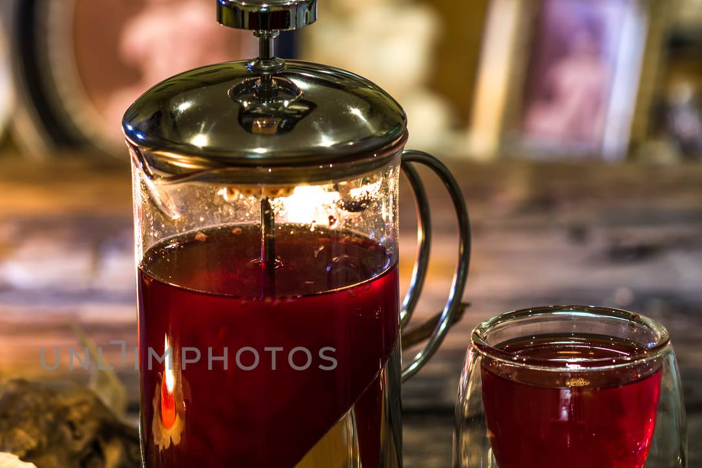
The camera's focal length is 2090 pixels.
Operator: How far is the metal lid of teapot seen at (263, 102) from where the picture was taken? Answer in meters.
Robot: Close to 0.606 meters.
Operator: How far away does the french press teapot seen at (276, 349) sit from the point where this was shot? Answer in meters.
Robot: Looks like 0.613 meters.
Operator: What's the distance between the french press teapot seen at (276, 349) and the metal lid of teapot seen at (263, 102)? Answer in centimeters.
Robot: Roughly 7.2 centimeters.
